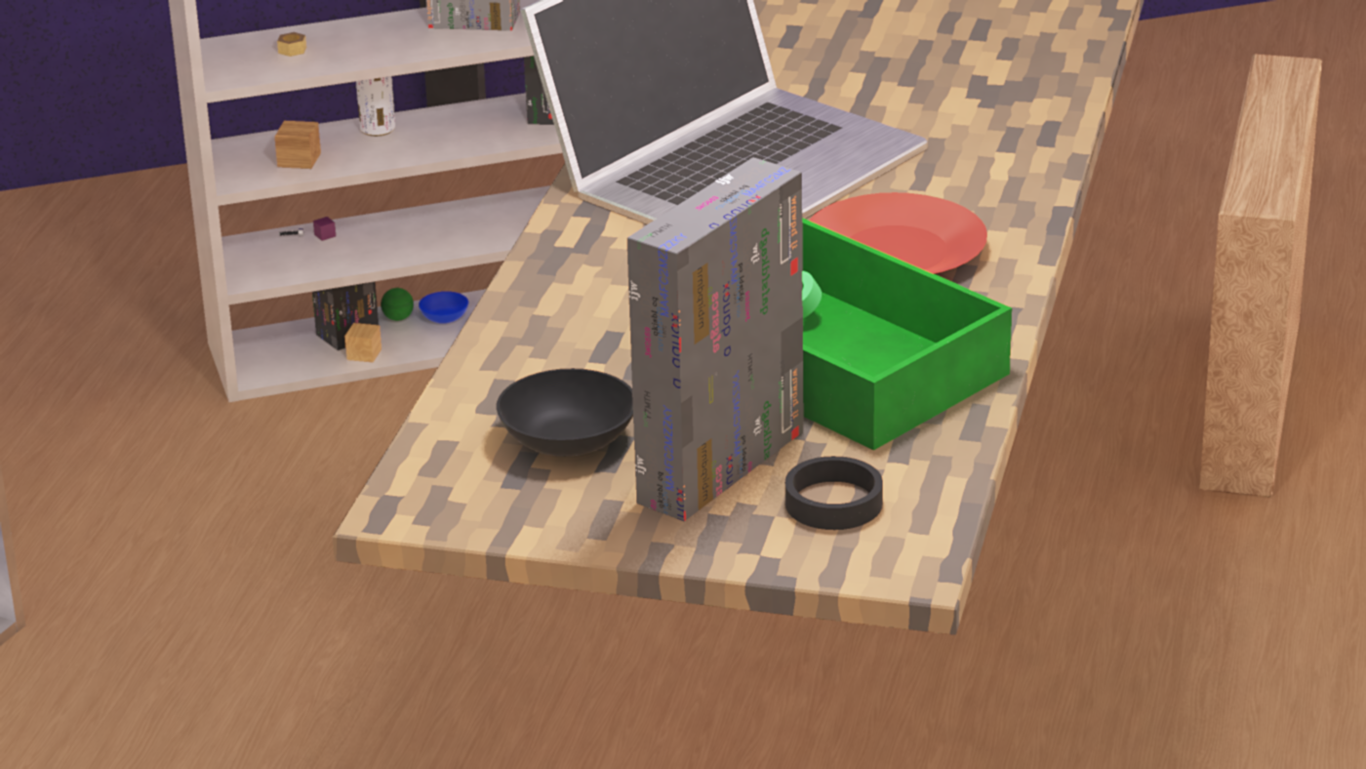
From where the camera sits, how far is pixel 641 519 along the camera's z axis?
2.898m

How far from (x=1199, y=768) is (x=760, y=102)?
1020 millimetres

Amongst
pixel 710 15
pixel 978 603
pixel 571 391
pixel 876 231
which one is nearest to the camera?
pixel 571 391

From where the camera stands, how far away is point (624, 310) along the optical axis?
3245 millimetres

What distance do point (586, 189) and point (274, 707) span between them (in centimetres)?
98.7

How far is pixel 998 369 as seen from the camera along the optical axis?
121.91 inches

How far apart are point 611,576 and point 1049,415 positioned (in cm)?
194.5

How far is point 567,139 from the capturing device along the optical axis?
3.447 meters

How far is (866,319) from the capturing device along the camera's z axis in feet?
10.532

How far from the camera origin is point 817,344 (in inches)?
124.69

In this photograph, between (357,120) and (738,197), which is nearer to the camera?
(738,197)

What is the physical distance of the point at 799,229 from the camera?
9.552ft

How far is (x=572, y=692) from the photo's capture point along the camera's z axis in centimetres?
409.8

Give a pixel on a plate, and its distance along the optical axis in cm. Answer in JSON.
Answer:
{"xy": [908, 227], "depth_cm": 338.1}

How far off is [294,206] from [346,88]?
28.7 centimetres

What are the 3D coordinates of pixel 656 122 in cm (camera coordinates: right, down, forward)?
(-3.0, -29.6, 354.3)

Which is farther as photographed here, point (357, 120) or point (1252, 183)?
point (357, 120)

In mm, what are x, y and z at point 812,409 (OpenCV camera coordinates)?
(125, 24, 3038)
